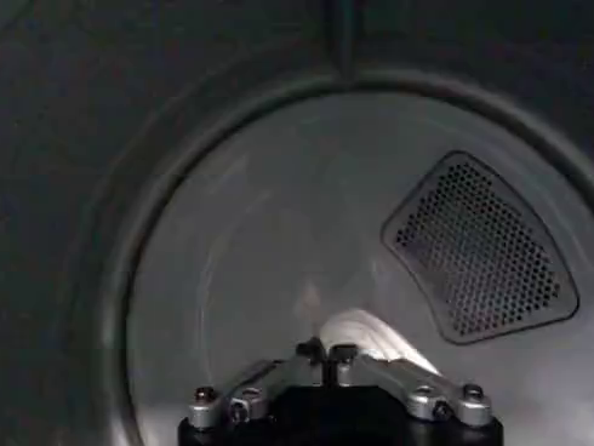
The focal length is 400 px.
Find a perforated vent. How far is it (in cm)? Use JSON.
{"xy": [466, 234], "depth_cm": 51.6}
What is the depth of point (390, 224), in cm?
53.8
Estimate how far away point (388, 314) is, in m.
0.525
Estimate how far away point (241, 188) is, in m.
0.554
